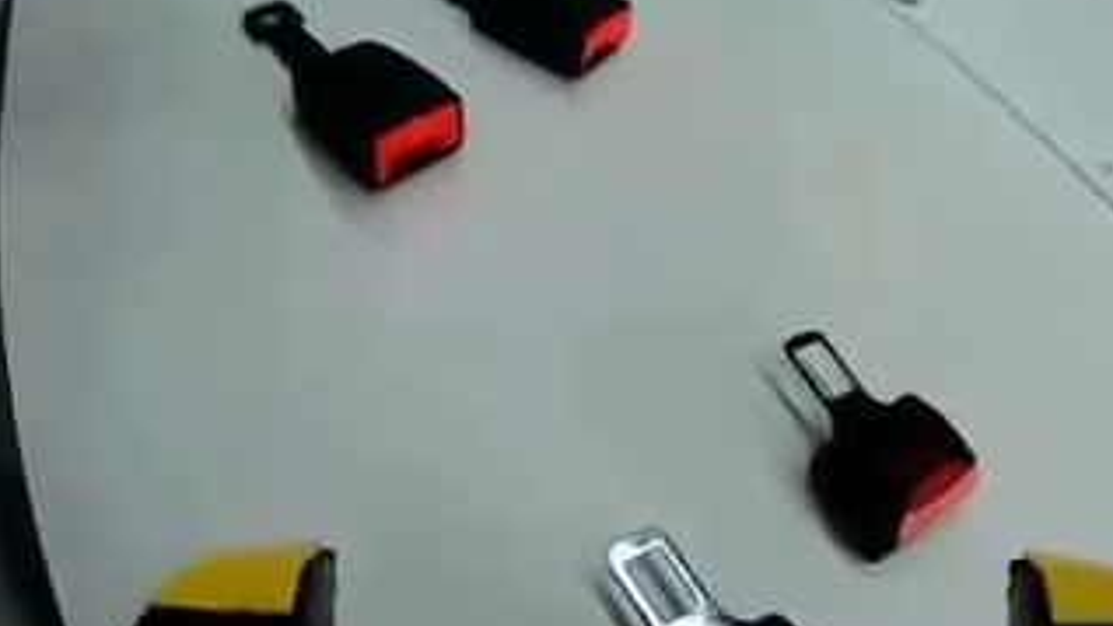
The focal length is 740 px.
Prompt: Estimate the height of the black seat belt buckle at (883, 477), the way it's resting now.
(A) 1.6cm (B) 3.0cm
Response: (B)

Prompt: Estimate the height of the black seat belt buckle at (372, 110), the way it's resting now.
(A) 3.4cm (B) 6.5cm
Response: (A)

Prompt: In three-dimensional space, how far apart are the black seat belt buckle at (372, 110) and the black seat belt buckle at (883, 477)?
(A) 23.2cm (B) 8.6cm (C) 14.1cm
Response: (A)

